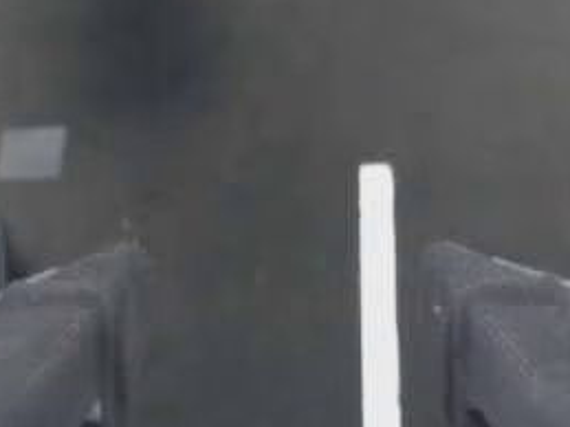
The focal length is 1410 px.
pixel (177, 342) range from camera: 0.387 m
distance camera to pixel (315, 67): 0.431 m
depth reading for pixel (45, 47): 0.444 m
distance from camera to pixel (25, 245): 0.407 m
